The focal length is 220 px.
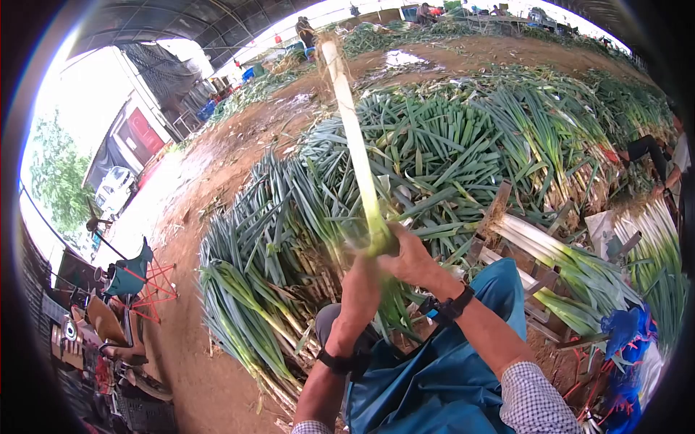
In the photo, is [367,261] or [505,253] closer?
[367,261]

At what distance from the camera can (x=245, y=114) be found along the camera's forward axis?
10.312 feet

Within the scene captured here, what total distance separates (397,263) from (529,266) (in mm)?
863

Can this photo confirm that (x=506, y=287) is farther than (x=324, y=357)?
Yes

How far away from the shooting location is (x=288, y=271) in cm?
100.9

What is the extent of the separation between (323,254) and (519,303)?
0.867 m

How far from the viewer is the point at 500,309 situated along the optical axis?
15.20 inches

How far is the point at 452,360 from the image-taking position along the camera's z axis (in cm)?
39.1

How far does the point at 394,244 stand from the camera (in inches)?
15.33

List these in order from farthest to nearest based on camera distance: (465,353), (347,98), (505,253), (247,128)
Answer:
(247,128), (505,253), (465,353), (347,98)

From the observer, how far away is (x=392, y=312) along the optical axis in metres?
0.488

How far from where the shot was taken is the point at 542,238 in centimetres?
63.2

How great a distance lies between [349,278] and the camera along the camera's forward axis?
0.376 metres

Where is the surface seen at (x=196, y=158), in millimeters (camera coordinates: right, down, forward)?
(-2664, -1083, 2859)

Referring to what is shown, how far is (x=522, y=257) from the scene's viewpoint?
2.679 feet

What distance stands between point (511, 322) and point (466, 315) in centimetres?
15.6

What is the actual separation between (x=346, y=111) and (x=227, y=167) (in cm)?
236.4

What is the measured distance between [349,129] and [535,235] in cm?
78.0

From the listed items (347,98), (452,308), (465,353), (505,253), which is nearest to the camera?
(347,98)

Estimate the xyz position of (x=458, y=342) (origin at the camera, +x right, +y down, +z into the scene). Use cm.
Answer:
(24.4, 28.6, 44.4)

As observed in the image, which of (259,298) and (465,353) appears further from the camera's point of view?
(259,298)

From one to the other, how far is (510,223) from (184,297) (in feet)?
6.883

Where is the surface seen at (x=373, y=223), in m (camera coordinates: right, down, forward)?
(0.026, -0.001, 0.377)
